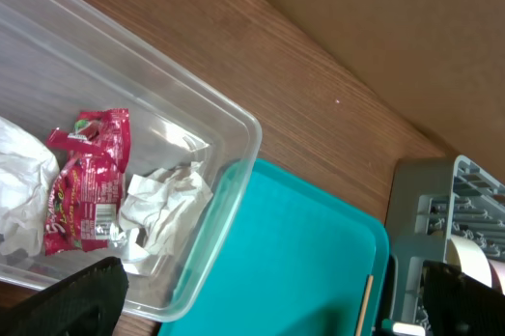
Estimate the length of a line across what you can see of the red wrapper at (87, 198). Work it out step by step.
Actual size ≈ 12.5 cm
Edges: (86, 251), (89, 112)
Size in pixels = sqrt((89 - 86)^2 + (251 - 112)^2) = 139 px
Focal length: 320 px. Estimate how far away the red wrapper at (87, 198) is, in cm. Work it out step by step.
Depth = focal length * actual size / size in pixels = 320 * 12.5 / 139 = 28.8 cm
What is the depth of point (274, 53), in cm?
44.2
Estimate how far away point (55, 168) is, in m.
0.266
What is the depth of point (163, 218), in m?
0.300
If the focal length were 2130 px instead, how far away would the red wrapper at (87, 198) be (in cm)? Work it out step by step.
Depth = focal length * actual size / size in pixels = 2130 * 12.5 / 139 = 191.5 cm
